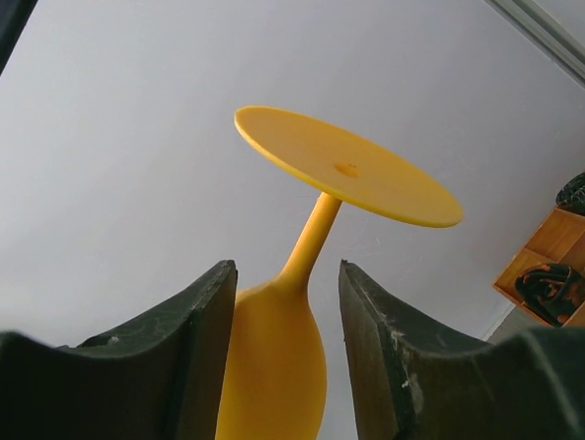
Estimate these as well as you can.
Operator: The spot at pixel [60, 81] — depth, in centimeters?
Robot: 61.2 cm
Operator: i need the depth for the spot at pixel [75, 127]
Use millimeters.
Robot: 628 mm
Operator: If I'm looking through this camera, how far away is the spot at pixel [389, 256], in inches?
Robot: 28.1 in
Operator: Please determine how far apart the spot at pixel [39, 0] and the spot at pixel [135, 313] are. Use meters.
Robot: 0.525 m
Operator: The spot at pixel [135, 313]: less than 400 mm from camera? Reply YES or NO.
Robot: NO
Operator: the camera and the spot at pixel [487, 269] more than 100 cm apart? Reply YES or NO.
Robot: NO
